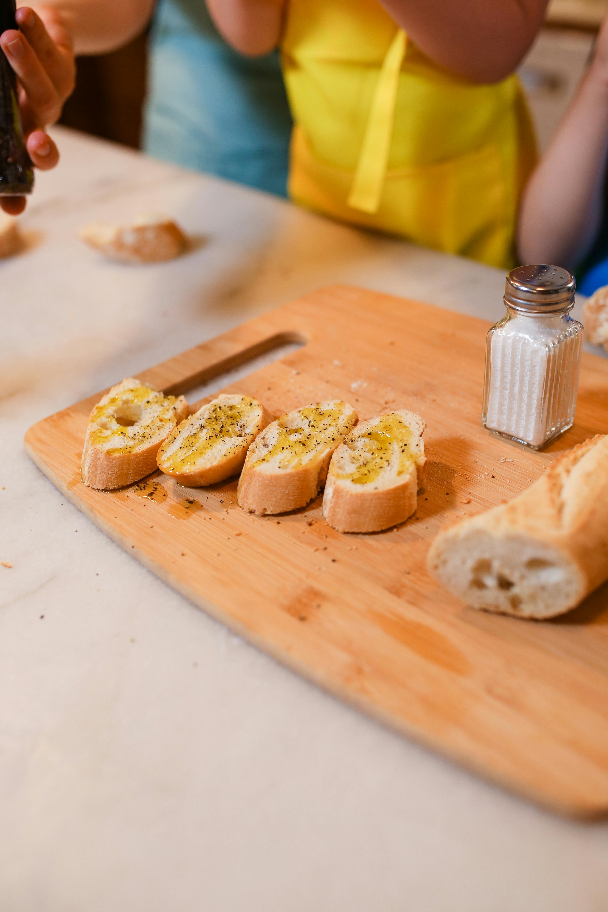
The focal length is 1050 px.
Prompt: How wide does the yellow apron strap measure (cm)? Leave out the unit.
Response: 2

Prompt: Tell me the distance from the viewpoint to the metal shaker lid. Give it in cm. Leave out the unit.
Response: 60

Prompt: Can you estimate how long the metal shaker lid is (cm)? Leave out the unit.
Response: 4

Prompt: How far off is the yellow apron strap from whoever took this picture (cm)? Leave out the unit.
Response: 88

